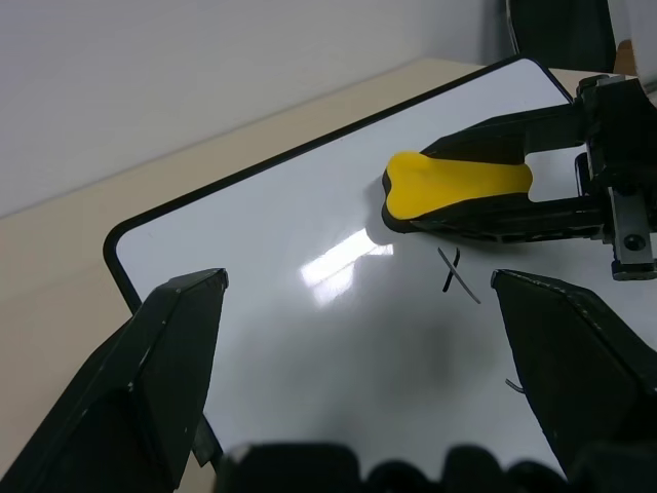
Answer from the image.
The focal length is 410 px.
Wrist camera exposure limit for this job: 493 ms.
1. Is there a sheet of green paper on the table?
No, there is no green paper on the table.
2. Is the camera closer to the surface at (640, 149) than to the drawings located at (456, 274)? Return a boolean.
True
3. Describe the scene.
A white board with a black rim lies on a pale tan table, with a few short dark marks on its surface. A black gripper at the upper right holds a yellow and black object over the board. Dark gripper jaws show at the lower left and right, and light reflects off the board.
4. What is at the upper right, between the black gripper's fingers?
It is a yellow and black object that looks like a whiteboard eraser.
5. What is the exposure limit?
The exposure limit is 493 ms.
